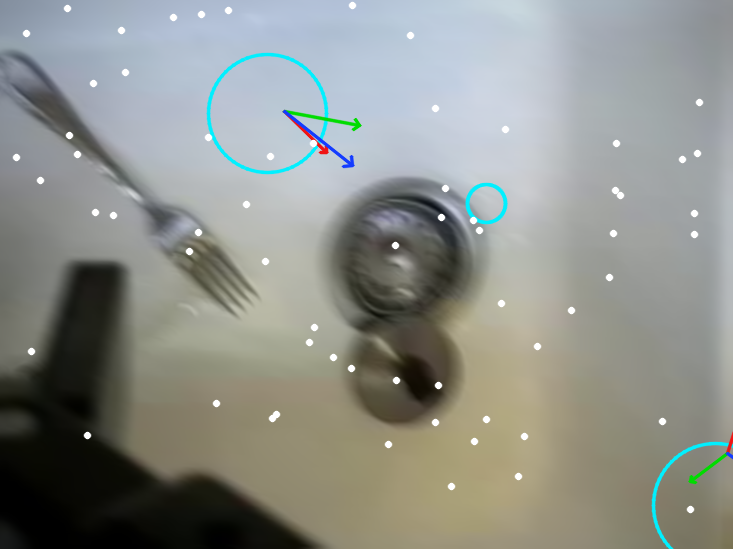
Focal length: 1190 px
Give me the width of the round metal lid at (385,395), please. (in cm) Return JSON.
{"estimate_cm": 7.4}
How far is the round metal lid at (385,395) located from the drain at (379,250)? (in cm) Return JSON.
{"estimate_cm": 10.1}
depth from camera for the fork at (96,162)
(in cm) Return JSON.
{"estimate_cm": 73.4}
